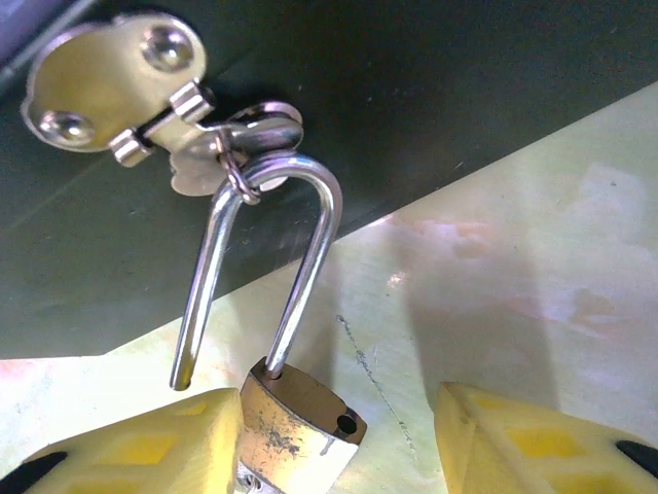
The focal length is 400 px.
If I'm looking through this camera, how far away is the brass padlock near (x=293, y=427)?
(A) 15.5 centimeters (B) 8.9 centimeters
(B)
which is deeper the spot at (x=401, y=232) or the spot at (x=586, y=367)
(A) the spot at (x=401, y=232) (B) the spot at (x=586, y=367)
(A)
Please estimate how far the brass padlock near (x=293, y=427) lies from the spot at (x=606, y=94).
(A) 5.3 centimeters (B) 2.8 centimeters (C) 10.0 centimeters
(C)
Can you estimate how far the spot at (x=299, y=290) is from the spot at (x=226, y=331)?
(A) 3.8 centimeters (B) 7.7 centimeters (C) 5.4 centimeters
(C)
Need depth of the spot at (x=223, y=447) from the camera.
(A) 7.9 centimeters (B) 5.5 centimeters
(A)
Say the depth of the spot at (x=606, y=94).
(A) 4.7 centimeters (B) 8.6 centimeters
(B)
